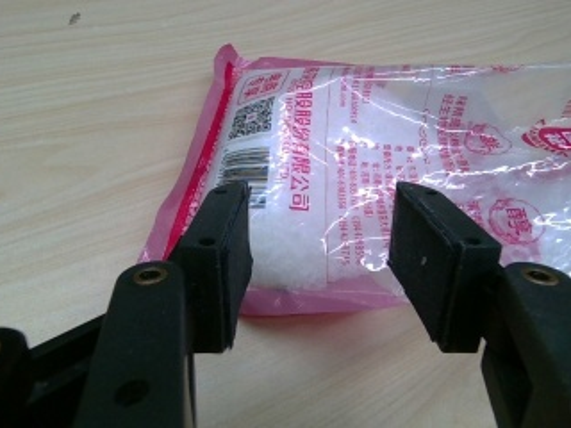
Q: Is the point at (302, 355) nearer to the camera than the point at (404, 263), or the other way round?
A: the point at (404, 263)
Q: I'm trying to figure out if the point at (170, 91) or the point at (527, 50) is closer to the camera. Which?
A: the point at (170, 91)
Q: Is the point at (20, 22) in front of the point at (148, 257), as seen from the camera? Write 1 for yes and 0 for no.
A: 0
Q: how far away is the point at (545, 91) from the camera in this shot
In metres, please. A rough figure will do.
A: ~0.16 m
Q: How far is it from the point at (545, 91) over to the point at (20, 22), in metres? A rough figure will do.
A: ~0.31 m
